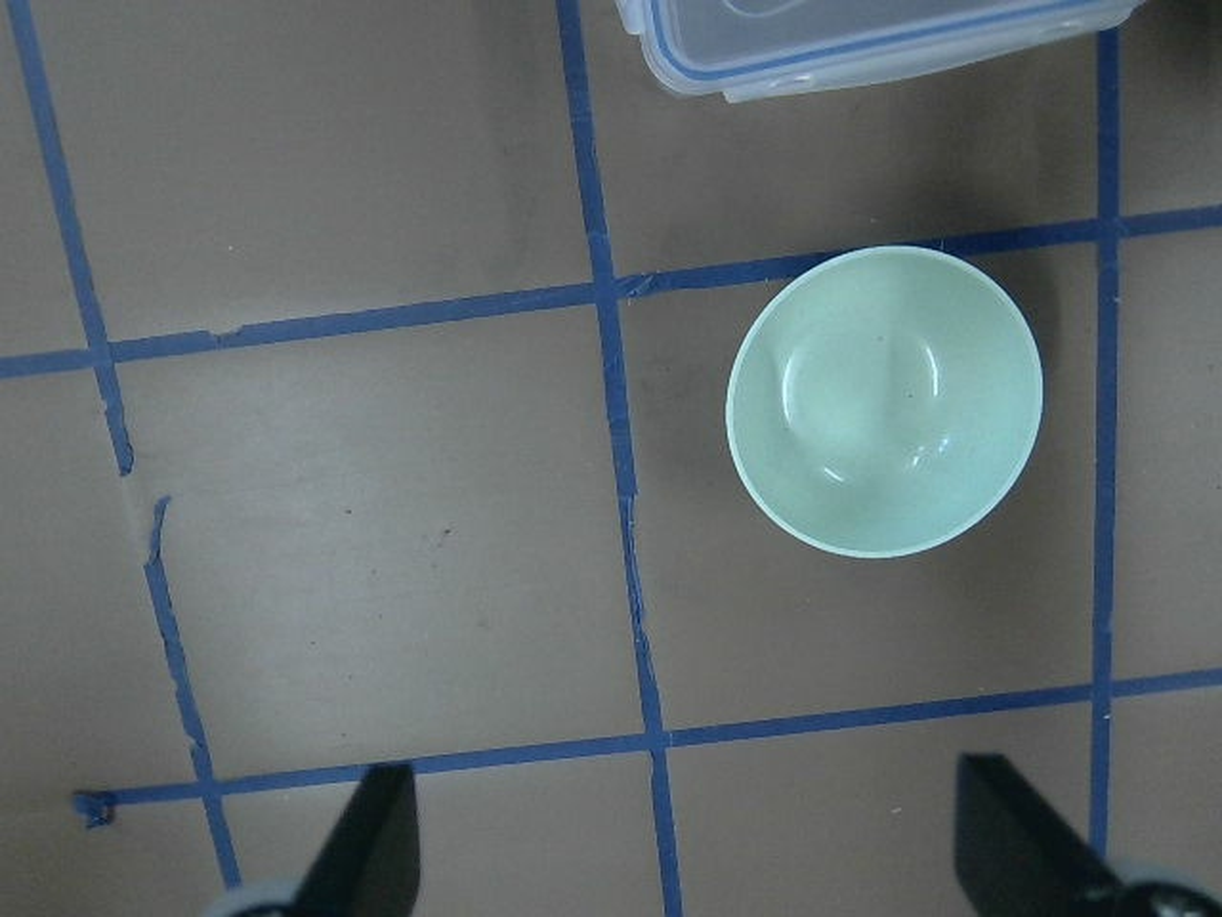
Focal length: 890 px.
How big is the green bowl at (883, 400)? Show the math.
Real span ≈ 13.4 cm
Opposite edges: (726, 402), (1041, 402)
Span in pixels = 1041 - 726 = 315 px
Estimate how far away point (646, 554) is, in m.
0.456
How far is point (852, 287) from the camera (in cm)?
40.2
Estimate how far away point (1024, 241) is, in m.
0.419
